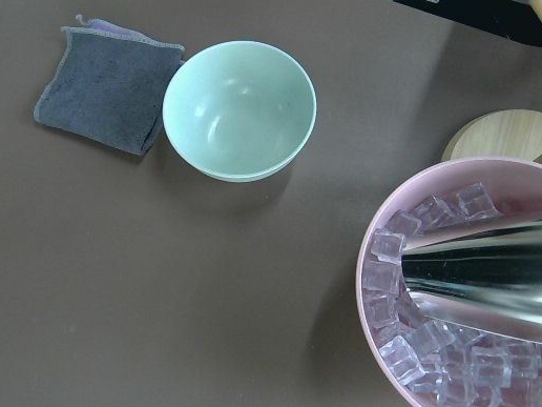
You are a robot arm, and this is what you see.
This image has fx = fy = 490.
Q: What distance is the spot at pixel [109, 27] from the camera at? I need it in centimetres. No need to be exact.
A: Roughly 50 cm.
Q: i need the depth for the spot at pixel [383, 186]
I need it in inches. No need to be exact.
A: Roughly 18 in.
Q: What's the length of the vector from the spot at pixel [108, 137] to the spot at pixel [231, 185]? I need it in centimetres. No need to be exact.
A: Roughly 13 cm.
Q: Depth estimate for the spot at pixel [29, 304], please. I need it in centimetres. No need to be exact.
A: Roughly 43 cm.
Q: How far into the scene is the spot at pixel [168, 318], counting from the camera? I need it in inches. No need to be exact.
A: Roughly 17 in.
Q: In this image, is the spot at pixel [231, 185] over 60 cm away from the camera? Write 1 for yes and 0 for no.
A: 0
